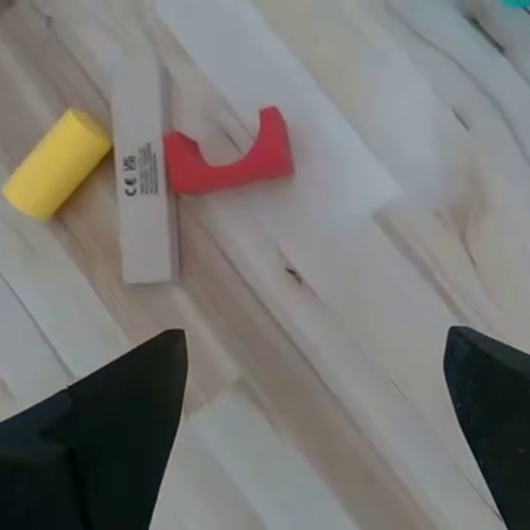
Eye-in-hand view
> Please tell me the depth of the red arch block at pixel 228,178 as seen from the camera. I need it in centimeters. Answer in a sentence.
The red arch block at pixel 228,178 lies at roughly 24.5 cm from the camera.
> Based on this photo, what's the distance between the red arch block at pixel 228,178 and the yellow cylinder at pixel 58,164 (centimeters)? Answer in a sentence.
Going straight from the red arch block at pixel 228,178 to the yellow cylinder at pixel 58,164 covers 9.8 cm.
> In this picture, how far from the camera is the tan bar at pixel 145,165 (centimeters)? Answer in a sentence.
The distance between the lens and the tan bar at pixel 145,165 is 26.4 cm.
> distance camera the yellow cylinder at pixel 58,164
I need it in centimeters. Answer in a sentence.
The yellow cylinder at pixel 58,164 lies at roughly 26.3 cm from the camera.
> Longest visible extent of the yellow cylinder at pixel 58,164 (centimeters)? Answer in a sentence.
End to end, the yellow cylinder at pixel 58,164 spans about 6.7 cm.
